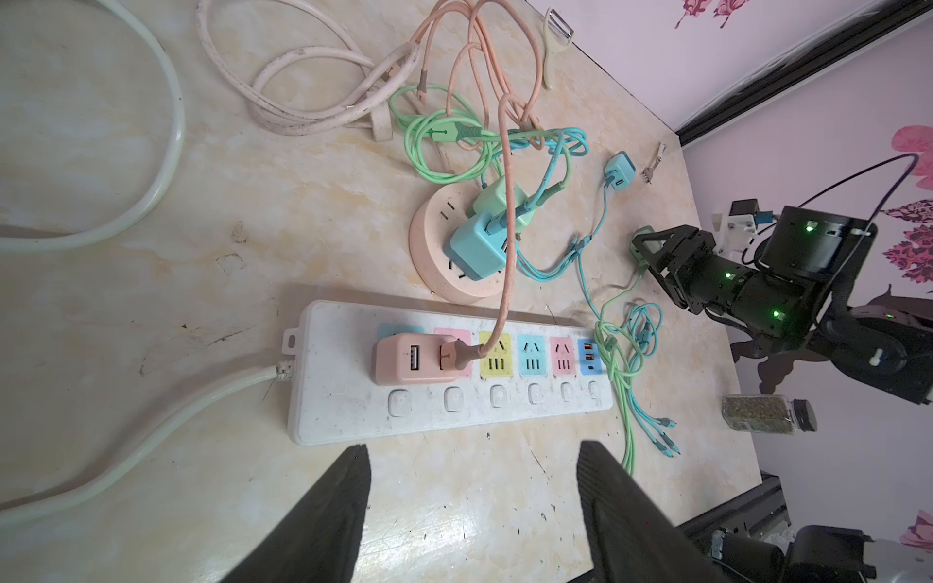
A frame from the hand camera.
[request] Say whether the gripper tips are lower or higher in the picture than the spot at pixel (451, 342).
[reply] Lower
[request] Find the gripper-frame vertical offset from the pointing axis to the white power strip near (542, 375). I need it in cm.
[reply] 11.9 cm down
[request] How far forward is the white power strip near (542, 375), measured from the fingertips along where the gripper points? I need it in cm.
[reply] 16.5 cm
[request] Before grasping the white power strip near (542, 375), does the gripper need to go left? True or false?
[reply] False
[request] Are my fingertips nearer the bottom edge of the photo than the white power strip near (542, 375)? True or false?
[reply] True
